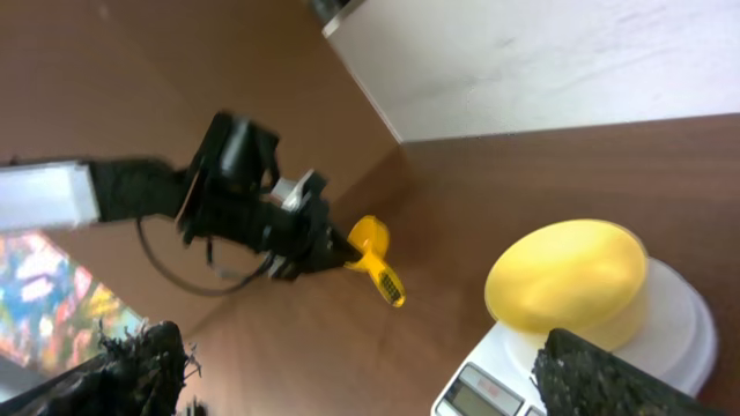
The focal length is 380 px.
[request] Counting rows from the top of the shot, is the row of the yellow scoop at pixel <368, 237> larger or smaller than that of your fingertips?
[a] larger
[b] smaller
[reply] b
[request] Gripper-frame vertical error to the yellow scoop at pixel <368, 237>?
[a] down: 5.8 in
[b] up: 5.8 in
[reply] a
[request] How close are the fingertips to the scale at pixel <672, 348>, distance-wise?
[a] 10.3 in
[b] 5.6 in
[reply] a
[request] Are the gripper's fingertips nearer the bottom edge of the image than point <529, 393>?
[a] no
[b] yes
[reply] a
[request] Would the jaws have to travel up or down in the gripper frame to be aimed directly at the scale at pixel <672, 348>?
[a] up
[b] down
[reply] b
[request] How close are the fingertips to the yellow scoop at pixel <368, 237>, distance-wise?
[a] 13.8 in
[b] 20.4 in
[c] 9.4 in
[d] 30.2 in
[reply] a
